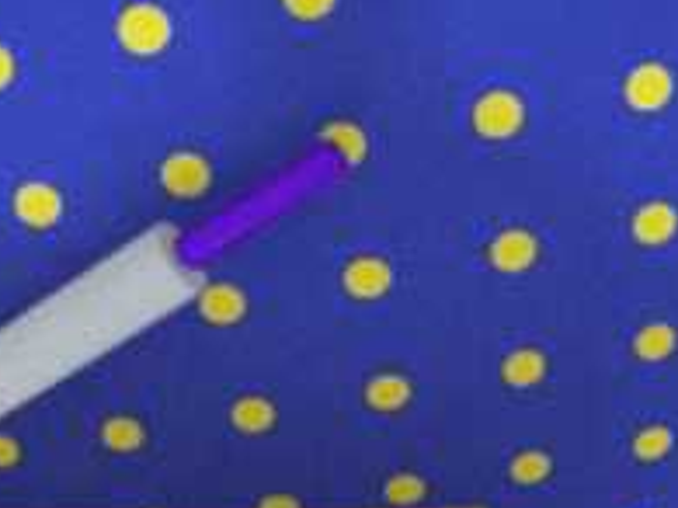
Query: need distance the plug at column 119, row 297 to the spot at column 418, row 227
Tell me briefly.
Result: Roughly 2.9 centimetres in a straight line.
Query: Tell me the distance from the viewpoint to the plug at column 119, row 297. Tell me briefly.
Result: Looks like 9.4 centimetres.
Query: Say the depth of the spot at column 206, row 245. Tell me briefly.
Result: Roughly 9.3 centimetres from the viewpoint.
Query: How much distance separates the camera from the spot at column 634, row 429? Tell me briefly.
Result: Roughly 11.5 centimetres from the viewpoint.
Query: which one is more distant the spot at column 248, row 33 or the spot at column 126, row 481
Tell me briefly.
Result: The spot at column 126, row 481, it's more distant.
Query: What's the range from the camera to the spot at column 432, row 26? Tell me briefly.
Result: 8.9 centimetres.
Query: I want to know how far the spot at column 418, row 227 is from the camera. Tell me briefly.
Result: About 10.0 centimetres.
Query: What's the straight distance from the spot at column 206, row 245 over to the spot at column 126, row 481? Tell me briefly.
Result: It comes to 3.7 centimetres.
